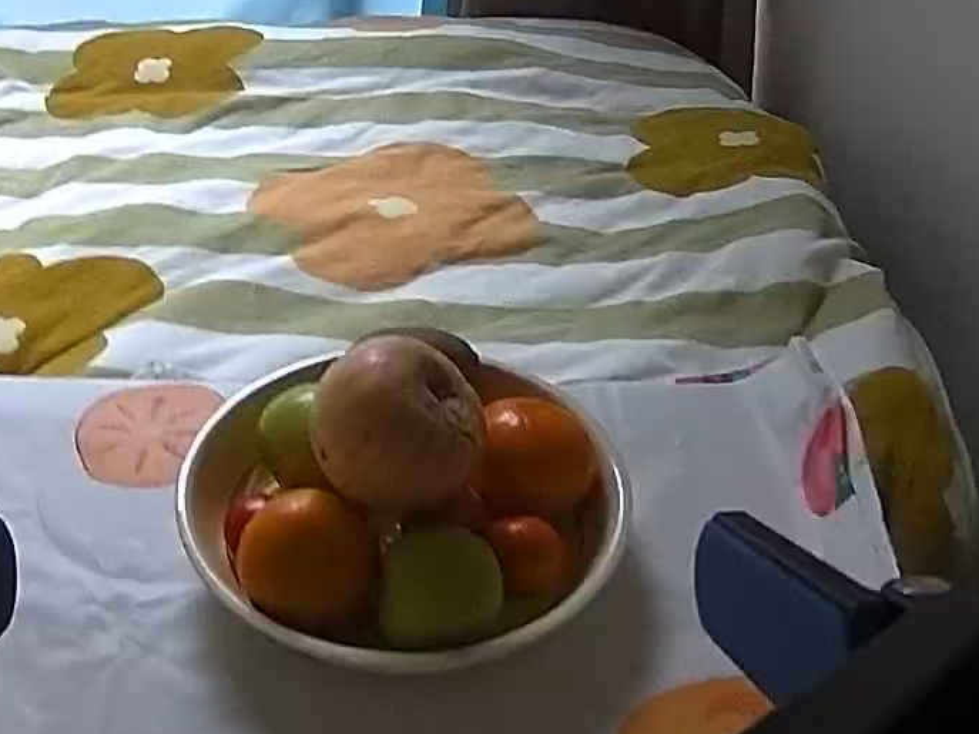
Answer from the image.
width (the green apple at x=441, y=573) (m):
0.05
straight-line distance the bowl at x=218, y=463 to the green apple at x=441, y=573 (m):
0.14
